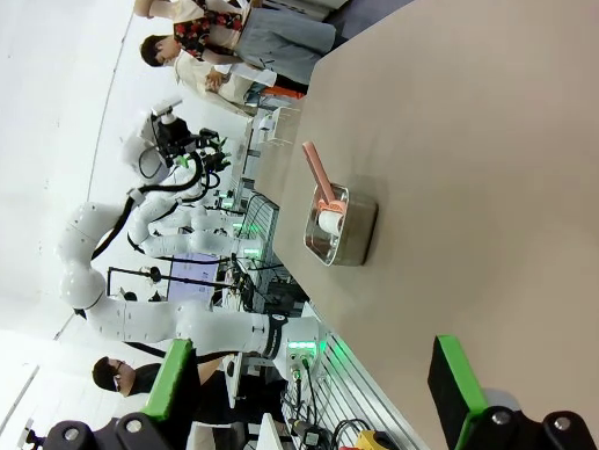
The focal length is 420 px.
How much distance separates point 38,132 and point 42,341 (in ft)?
7.271

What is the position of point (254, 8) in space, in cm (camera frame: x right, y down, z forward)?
(-26.7, -122.4, 216.1)

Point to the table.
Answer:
(530, 183)

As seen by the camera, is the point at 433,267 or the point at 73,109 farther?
the point at 73,109

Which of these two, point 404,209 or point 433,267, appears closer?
point 433,267

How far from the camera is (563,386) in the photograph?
0.265m

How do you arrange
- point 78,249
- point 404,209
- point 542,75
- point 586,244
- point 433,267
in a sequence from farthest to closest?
point 78,249, point 404,209, point 433,267, point 542,75, point 586,244

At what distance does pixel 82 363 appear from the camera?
3630mm

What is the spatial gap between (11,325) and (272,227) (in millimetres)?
3590

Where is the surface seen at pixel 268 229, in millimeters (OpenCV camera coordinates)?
(-178, 23, 2376)

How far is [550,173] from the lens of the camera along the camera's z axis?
1.067 ft

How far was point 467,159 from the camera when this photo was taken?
451mm

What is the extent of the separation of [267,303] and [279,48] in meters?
1.442

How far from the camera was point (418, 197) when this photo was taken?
53.8 cm

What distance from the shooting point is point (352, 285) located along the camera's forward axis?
2.235ft

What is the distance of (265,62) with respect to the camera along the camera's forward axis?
90.41 inches

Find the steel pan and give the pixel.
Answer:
(338, 229)

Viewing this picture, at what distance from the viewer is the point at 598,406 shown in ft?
0.750

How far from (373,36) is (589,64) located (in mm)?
579
